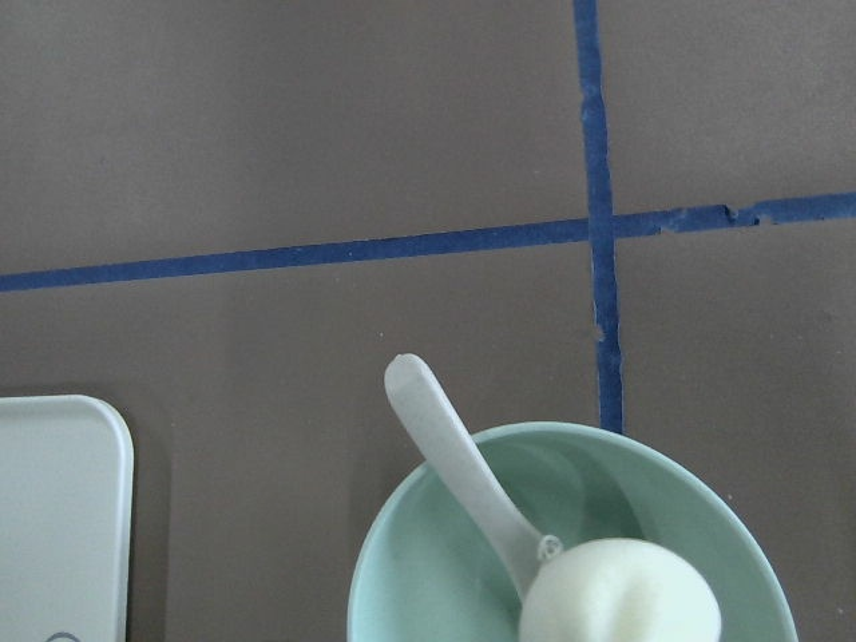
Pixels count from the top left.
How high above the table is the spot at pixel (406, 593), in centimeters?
Its height is 3.5 cm.
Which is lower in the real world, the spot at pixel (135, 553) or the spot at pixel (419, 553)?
It's the spot at pixel (135, 553).
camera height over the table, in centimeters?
It's 26.1 cm up.
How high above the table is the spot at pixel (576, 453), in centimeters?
Its height is 4.5 cm.
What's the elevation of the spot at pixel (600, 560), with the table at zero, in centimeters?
Its height is 6.3 cm.
